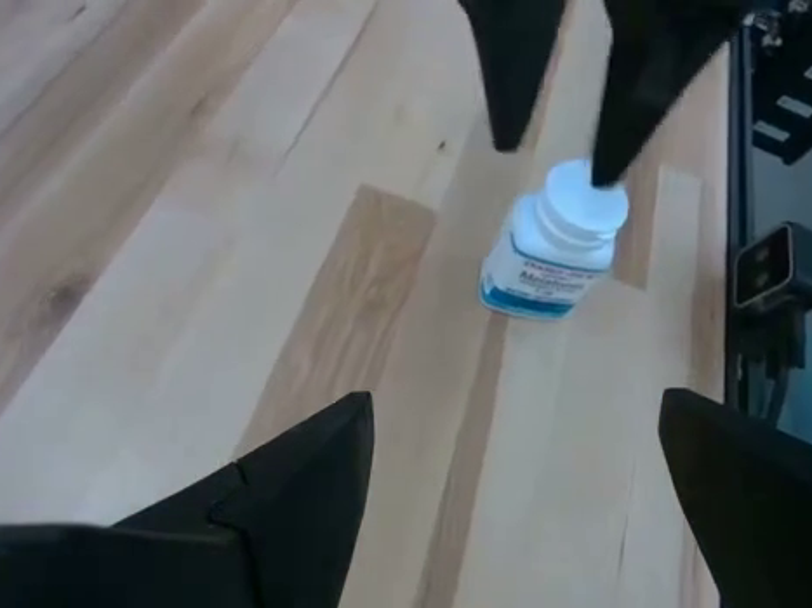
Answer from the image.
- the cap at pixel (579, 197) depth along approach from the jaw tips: 147 millimetres
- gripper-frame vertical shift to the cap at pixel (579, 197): Up 22 millimetres
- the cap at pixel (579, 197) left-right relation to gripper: Right
